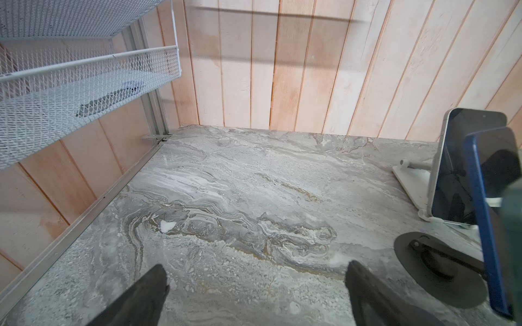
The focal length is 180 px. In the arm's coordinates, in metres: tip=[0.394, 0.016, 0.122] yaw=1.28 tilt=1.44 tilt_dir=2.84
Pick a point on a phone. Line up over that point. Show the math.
Phone: at (450, 198)
Going straight down, the gripper lands: below the picture
Offset right in the picture ≈ 0.274 m
Offset up in the picture ≈ 0.134 m
Picture right, in the arm's axes = (cos(yaw), sin(yaw)) = (cos(1.28), sin(1.28)) = (0.287, 0.958)
Picture up, in the arm's axes = (-sin(yaw), cos(yaw)) = (-0.958, 0.287)
Move = offset right × picture right + offset up × picture up = 0.274 × (0.287, 0.958) + 0.134 × (-0.958, 0.287) = (-0.050, 0.301) m
Goal = tip + move = (0.394, 0.016) + (-0.050, 0.301) = (0.344, 0.317) m
Length of the move = √((-0.050)² + 0.301²) = 0.305 m
Lined up before the move (within 0.02 m)? 0.305 ≥ 0.02, so no
